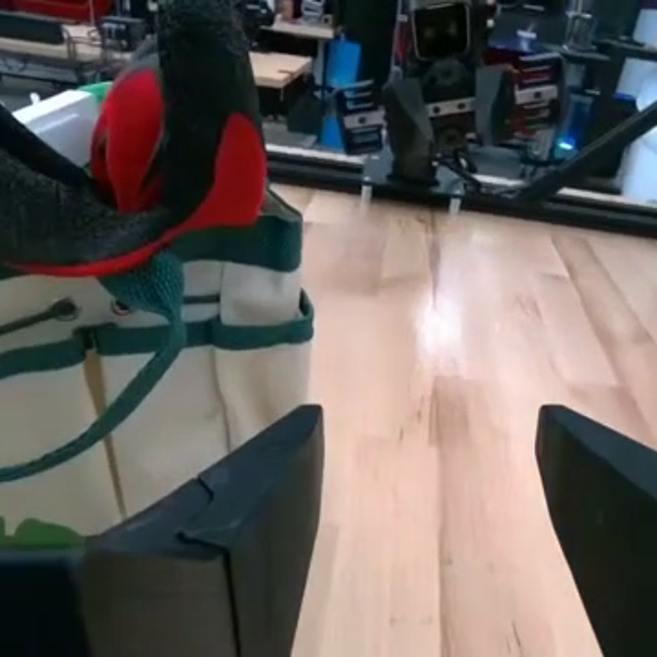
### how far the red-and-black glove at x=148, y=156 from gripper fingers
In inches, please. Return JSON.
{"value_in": 6}

